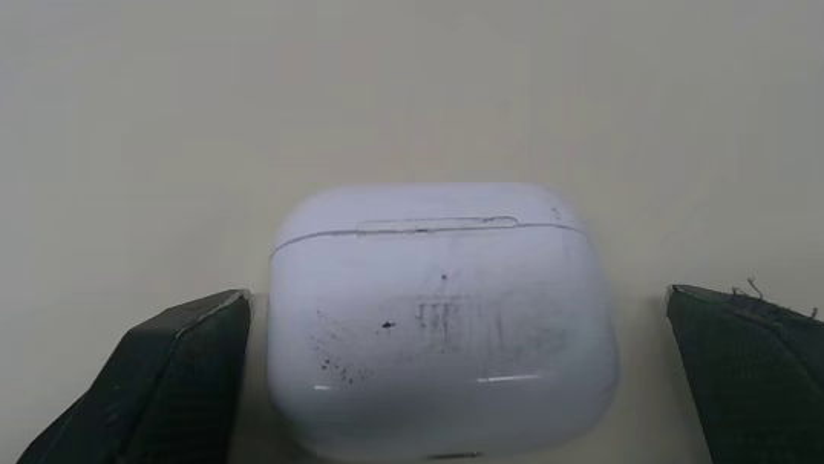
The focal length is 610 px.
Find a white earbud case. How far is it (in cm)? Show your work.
Location: (438, 317)
Opposite edges: (269, 326), (612, 316)
Size in the image = √((612 − 269)² + (326 − 316)²) = 343 px
Real size ≈ 5.0 cm
Distance from the camera = focal length × real size ÷ size in the image = 610 × 5.0 ÷ 343 = 8.9 cm
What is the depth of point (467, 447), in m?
0.084
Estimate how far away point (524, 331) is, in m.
0.082
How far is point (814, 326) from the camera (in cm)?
7.3
